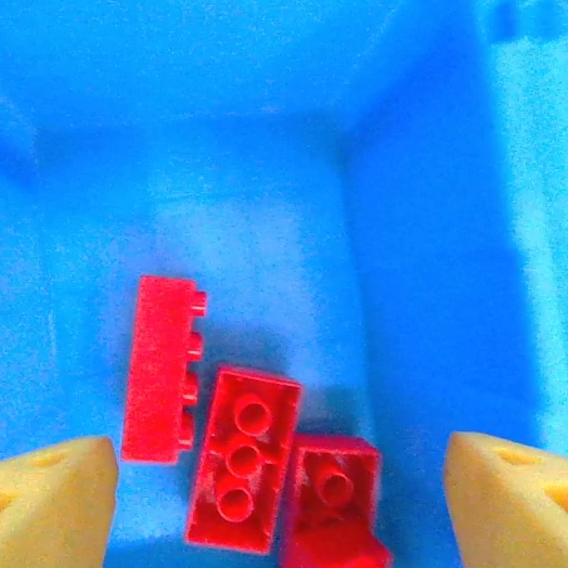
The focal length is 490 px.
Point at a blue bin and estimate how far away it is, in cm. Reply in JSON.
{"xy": [395, 173], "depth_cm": 16.3}
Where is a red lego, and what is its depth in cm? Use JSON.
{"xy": [161, 386], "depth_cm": 16.8}
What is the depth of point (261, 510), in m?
0.184
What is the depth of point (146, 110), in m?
0.192
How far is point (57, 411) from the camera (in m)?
0.189
